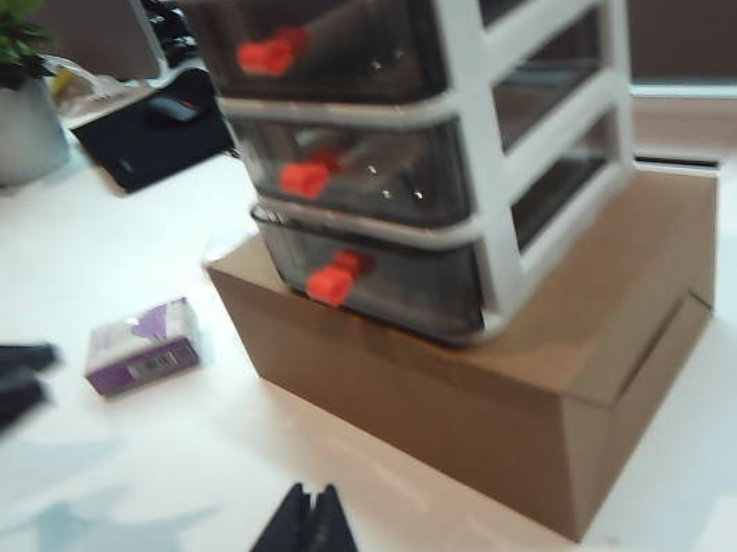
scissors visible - no
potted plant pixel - (4,115)
